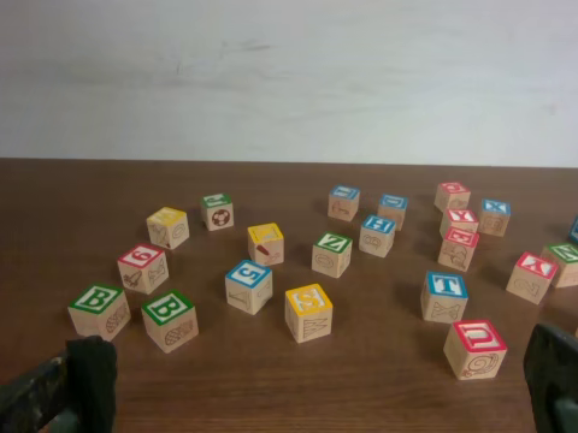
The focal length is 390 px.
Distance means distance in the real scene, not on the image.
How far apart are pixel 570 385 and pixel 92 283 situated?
0.388m

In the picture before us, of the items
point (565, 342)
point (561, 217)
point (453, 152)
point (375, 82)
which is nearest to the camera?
point (565, 342)

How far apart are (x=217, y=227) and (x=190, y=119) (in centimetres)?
22.3

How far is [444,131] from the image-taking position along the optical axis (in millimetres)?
596

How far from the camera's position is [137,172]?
0.587 meters

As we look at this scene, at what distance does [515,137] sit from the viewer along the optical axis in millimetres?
599

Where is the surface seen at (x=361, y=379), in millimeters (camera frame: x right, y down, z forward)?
(54, 120, 284)

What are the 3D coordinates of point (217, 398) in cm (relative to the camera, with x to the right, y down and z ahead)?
(-4.9, 12.6, 27.1)

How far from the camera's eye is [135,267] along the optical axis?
1.143ft

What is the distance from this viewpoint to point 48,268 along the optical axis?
393mm

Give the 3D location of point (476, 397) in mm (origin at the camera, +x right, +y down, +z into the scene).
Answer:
(133, 129, 269)

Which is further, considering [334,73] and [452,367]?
[334,73]

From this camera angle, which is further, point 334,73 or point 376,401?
point 334,73

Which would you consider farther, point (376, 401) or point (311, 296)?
point (311, 296)

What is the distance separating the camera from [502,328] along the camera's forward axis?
12.77 inches

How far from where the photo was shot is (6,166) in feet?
1.976

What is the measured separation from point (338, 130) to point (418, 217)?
0.645 ft

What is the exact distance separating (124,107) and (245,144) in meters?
0.183

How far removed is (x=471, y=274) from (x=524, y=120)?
1.112ft

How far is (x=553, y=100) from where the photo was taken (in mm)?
567

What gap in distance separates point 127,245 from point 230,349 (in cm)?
19.0

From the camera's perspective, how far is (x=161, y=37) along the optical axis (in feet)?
1.758

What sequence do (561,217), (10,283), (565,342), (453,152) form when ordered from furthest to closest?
(453,152) → (561,217) → (10,283) → (565,342)
